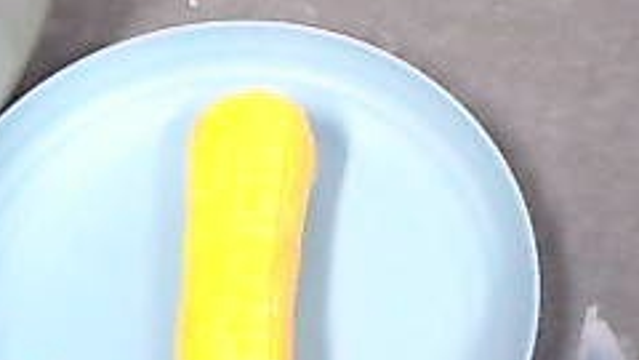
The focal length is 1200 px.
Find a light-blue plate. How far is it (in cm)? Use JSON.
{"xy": [41, 281], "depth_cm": 40.6}
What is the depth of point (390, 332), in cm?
37.3
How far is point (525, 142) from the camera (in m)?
0.41
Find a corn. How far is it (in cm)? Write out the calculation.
Position in the image: (248, 148)
Opposite edges: (182, 291), (294, 299)
Span in the image = sqrt((294 - 182)^2 + (299 - 291)^2) = 112 px
Real span: about 3.3 cm
Depth = focal length * real span / span in the image = 1200 * 3.3 / 112 = 35.4 cm
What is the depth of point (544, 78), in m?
0.42
